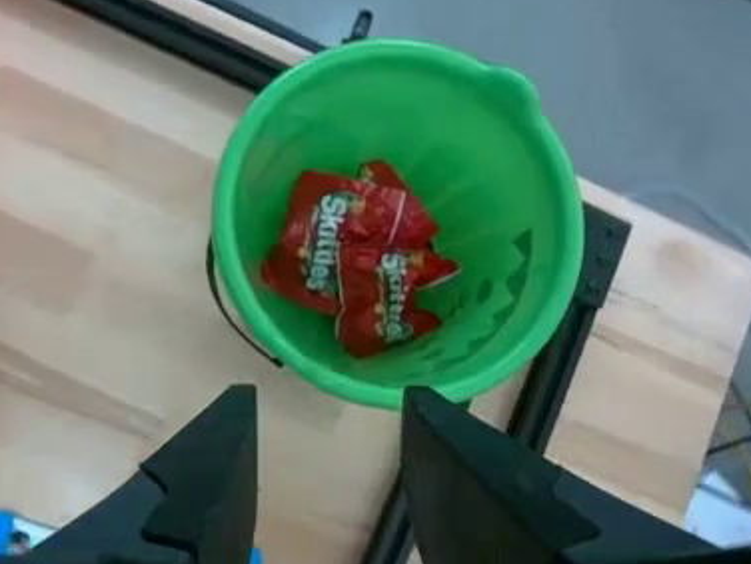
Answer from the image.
the green basket located at (402, 103) width estimate (centimetres)	16.5
distance camera to the green basket located at (402, 103) (centimetres)	33.0
distance between the green basket located at (402, 103) and the red candy wrapper located at (380, 323) (centimetres)	11.9
